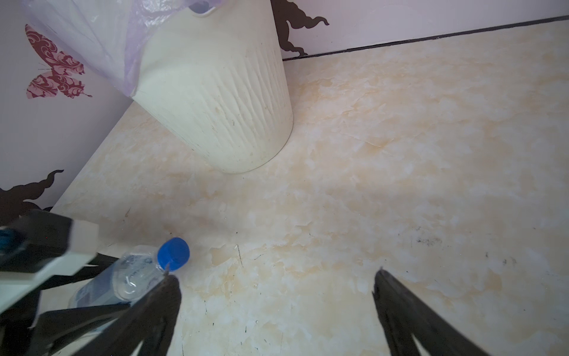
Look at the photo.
The held bottle at x=135, y=271 appears at a camera distance of 9 inches.
Looking through the camera, the spot at pixel x=120, y=124 is about 26 inches away.
The picture puts the spot at pixel x=234, y=134 at a depth of 12 inches.
The spot at pixel x=227, y=244 lies at roughly 13 inches from the camera.
The 3D distance between the spot at pixel x=231, y=206 and the held bottle at x=135, y=271 comes to 6 inches.
The picture puts the spot at pixel x=394, y=16 at a depth of 18 inches.
The picture puts the spot at pixel x=231, y=206 at a depth of 14 inches.
